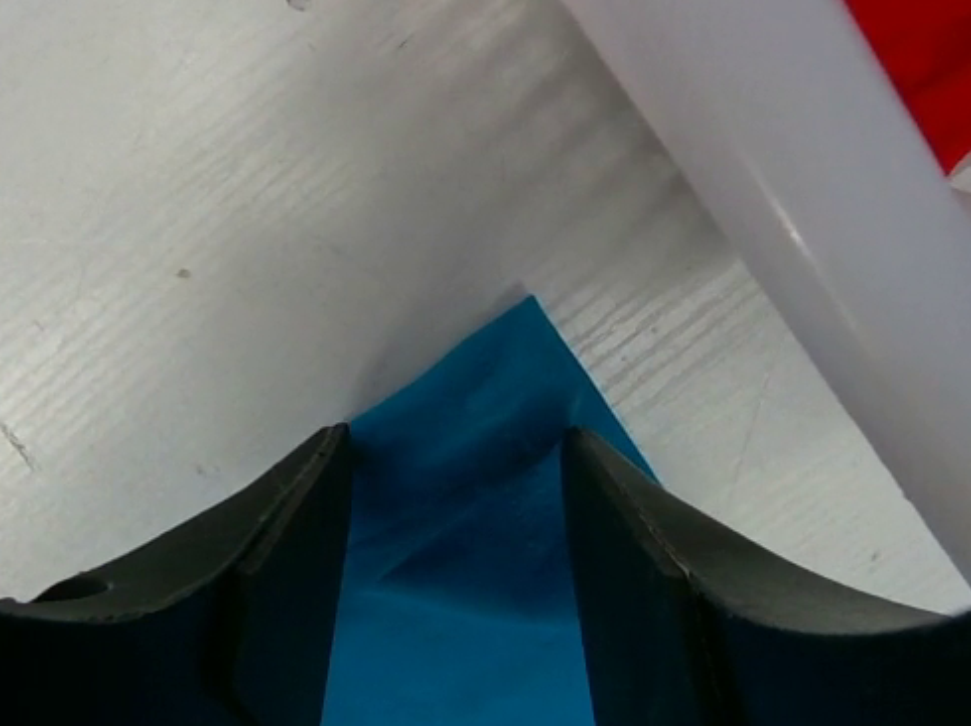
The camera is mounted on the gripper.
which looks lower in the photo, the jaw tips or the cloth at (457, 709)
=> The cloth at (457, 709).
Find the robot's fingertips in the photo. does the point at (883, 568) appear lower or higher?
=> Lower.
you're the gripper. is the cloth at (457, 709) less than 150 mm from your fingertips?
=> Yep.
